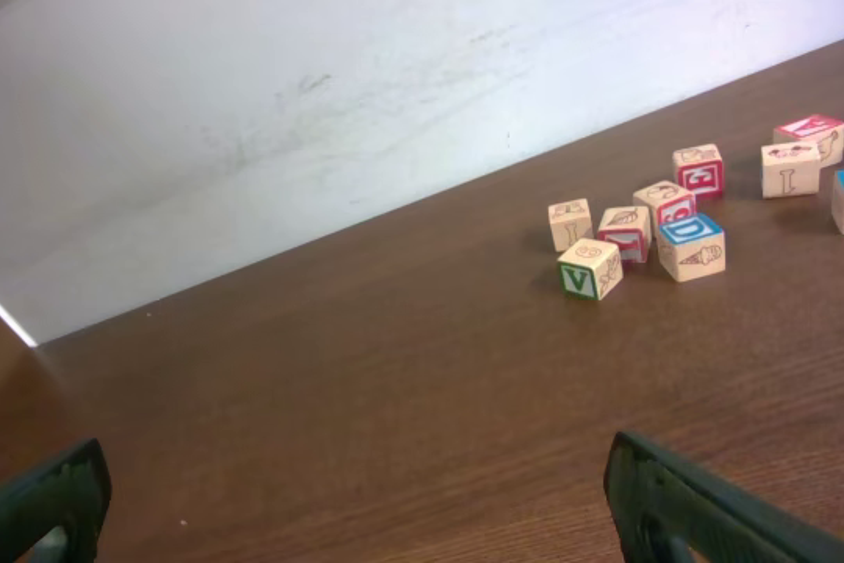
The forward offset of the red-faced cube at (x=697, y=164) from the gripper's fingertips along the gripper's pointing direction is 32 cm.
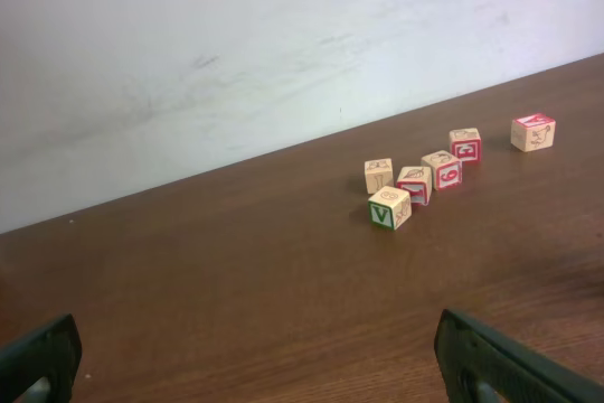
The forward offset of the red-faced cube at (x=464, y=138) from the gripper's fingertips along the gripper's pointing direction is 34 cm.
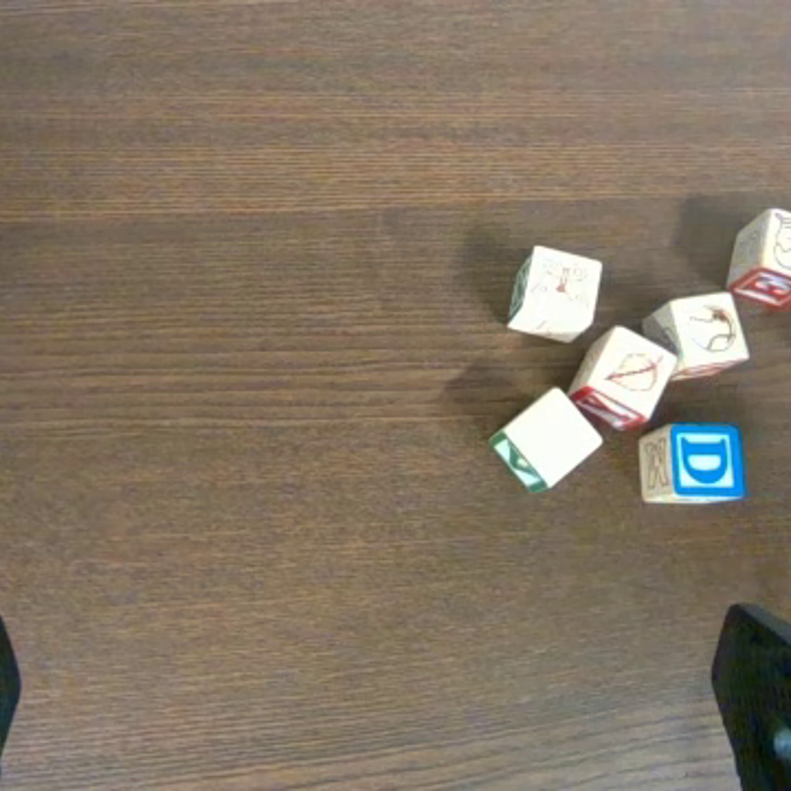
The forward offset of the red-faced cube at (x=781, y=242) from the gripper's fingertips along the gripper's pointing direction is 24 cm.
